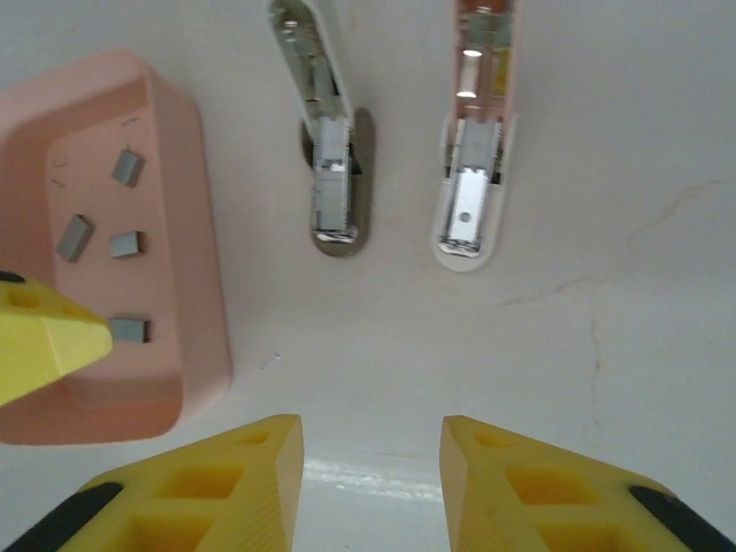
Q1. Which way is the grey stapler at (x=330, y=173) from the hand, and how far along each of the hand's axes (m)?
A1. 0.018 m to the left, 0.023 m up, 0.130 m forward

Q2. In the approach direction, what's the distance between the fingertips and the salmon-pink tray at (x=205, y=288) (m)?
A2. 0.132 m

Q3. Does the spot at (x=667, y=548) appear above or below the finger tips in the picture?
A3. below

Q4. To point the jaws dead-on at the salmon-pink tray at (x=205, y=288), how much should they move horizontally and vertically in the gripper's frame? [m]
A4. 0.084 m to the left, 0.036 m down

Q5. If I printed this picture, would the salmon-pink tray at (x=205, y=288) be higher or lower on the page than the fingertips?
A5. higher

